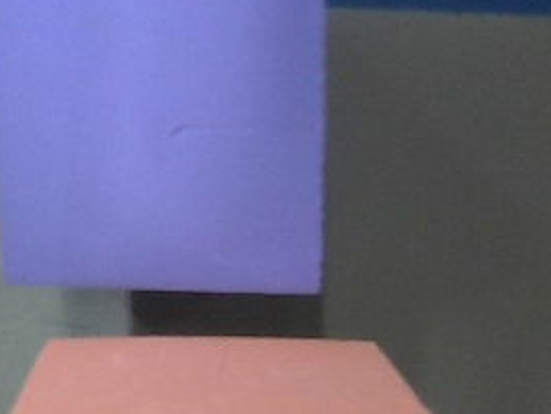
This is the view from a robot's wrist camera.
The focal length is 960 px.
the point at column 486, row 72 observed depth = 9.3 in
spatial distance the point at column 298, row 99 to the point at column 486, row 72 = 3.0 in
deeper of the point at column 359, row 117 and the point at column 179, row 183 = the point at column 359, row 117
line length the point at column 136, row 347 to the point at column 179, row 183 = 1.2 in
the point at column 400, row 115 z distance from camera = 9.3 in
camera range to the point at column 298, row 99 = 6.9 in
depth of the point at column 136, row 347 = 6.5 in
